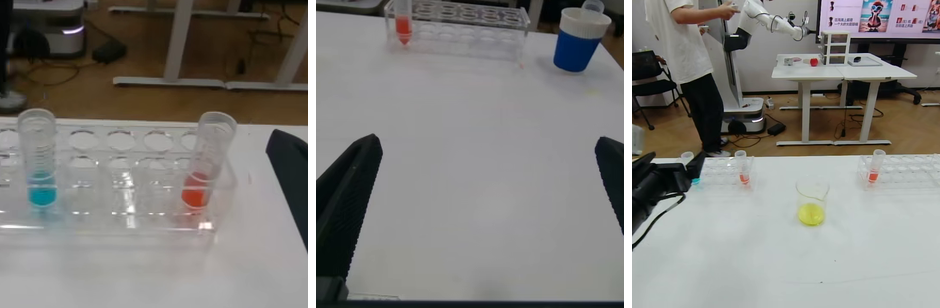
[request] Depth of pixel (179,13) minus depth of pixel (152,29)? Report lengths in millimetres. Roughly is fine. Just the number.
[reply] -760
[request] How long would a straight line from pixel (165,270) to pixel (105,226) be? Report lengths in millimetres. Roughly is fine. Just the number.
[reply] 71
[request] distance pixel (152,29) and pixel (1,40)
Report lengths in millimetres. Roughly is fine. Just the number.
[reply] 1171
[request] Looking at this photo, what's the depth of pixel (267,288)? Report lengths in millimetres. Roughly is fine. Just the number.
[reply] 323
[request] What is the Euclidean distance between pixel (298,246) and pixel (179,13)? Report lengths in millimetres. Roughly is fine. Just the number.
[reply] 1397
